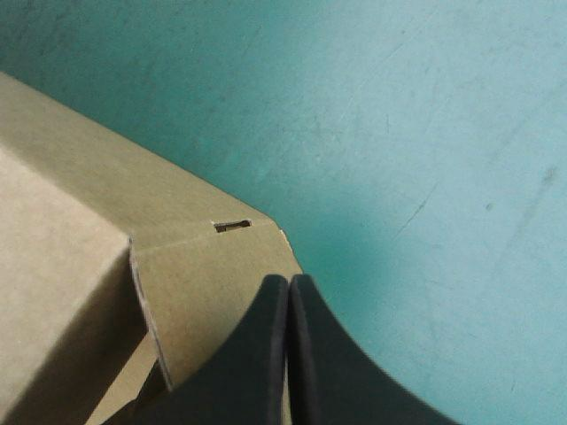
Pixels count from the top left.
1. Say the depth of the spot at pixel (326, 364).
About 0.077 metres.
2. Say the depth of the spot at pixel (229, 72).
About 0.274 metres.
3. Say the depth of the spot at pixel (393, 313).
About 0.257 metres.
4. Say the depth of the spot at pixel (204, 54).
About 0.277 metres.
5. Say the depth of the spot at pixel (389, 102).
About 0.260 metres.
